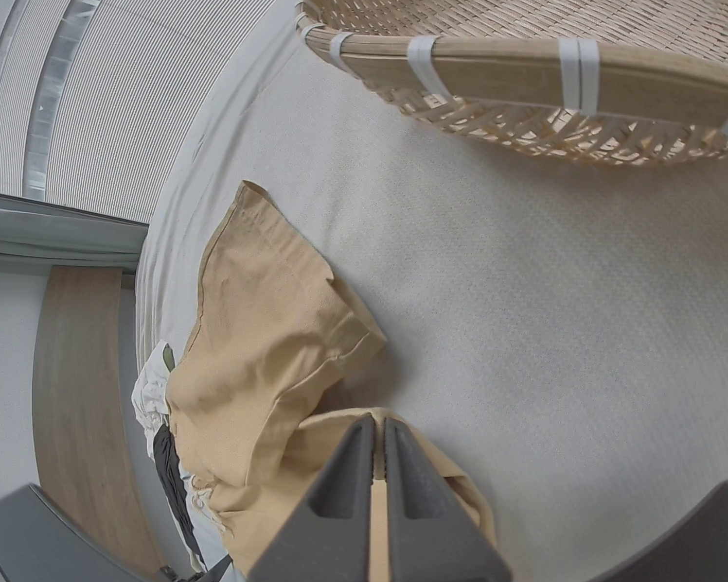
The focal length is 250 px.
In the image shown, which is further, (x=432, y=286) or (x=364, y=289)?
(x=364, y=289)

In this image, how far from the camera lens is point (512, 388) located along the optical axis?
90 mm

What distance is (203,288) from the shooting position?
0.27 metres

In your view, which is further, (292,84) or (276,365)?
(292,84)

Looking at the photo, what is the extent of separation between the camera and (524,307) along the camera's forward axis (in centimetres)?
9.0

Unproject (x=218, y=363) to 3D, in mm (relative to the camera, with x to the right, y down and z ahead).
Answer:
(-125, 62, 195)

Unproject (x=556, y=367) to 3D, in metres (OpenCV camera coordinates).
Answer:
(0.074, 0.030, 0.080)

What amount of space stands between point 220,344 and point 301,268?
135 mm

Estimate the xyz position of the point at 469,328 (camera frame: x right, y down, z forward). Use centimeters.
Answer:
(4.6, 1.6, 10.4)

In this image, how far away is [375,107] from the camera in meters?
0.15

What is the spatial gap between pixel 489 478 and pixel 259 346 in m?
0.15

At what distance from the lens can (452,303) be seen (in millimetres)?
110

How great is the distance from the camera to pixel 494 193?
0.10 m

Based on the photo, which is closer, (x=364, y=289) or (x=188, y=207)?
(x=364, y=289)

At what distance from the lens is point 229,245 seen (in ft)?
0.78

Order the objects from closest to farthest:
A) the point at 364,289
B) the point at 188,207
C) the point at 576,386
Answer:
the point at 576,386 → the point at 364,289 → the point at 188,207

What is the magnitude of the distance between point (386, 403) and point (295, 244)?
124mm

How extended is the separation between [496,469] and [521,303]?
0.07 metres

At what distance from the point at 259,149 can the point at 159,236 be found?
674 mm

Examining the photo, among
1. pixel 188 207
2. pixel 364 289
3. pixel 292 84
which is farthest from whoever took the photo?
pixel 188 207

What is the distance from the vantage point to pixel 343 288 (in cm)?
14.2

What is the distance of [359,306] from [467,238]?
2.47 inches

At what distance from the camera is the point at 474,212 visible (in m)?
0.10
